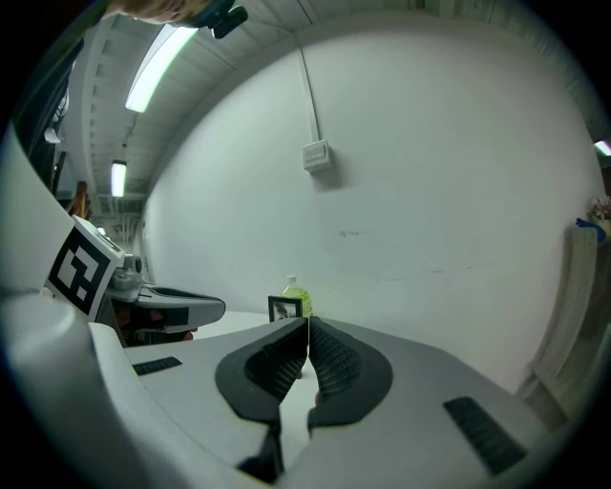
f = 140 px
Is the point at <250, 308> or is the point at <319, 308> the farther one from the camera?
The point at <250, 308>.
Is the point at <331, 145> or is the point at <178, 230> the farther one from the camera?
The point at <178, 230>.
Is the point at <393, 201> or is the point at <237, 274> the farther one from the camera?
The point at <237, 274>.
